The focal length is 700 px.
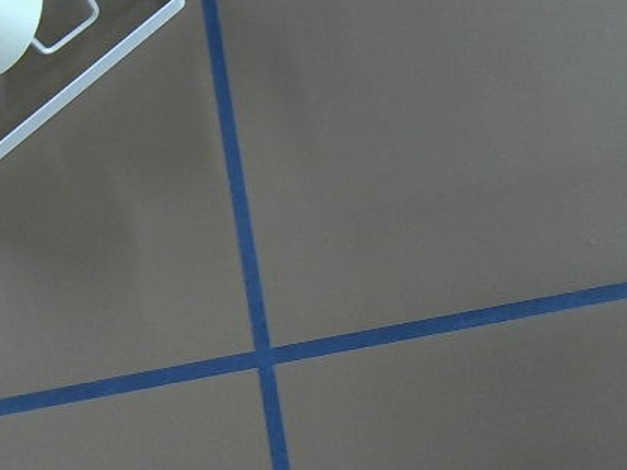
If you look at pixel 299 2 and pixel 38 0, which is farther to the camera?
pixel 299 2

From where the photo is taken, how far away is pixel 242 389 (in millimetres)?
413

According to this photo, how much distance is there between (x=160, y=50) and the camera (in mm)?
462

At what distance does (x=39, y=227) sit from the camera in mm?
438

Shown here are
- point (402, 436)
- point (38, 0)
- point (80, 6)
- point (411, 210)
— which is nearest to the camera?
point (38, 0)

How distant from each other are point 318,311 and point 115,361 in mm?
126

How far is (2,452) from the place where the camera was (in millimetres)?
409

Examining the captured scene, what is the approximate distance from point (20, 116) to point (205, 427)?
0.232 meters

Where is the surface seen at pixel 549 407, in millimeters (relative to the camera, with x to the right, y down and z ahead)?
(137, 101, 407)

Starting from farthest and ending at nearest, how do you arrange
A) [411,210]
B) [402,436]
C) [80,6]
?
[80,6], [411,210], [402,436]

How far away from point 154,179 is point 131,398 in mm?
136

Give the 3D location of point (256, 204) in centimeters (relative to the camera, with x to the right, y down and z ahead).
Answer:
(-3.6, -1.9, 43.8)

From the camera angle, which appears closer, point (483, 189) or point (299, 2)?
point (483, 189)

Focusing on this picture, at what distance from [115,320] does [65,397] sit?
0.175 feet

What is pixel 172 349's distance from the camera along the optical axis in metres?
0.419

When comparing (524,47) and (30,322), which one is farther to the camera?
(524,47)

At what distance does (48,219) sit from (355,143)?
0.654ft

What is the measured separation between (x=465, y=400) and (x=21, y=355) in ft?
0.877

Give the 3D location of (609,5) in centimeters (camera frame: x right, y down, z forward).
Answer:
(19.3, -15.0, 46.2)

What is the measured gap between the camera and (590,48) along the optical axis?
1.496ft

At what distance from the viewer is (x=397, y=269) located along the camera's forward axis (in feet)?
1.401

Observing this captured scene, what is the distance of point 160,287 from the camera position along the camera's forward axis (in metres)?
0.428

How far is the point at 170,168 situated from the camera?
444 millimetres
